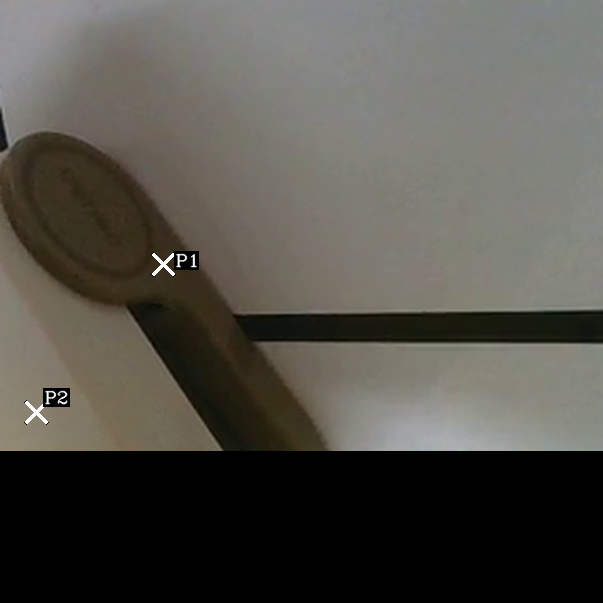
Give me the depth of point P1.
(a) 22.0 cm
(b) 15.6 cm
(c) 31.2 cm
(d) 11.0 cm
(d) 11.0 cm
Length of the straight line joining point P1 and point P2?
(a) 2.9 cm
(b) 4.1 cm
(a) 2.9 cm
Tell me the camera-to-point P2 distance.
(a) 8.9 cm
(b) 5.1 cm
(a) 8.9 cm
